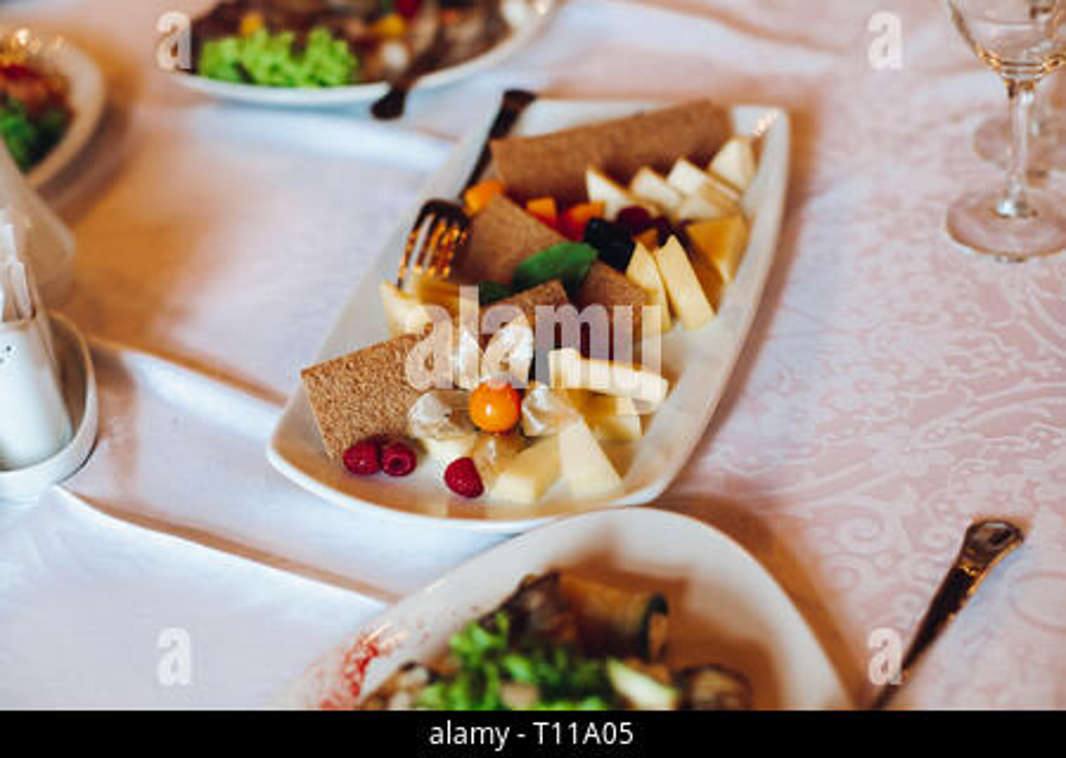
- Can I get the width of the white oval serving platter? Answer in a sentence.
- The true width of the white oval serving platter is 195 millimeters.
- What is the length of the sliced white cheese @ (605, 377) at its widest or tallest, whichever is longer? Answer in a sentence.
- The longest side of the sliced white cheese @ (605, 377) is approximately 60 millimeters.
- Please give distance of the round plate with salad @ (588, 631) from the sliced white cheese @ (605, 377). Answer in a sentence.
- The vector from the round plate with salad @ (588, 631) to the sliced white cheese @ (605, 377) has a length of 170 millimeters.
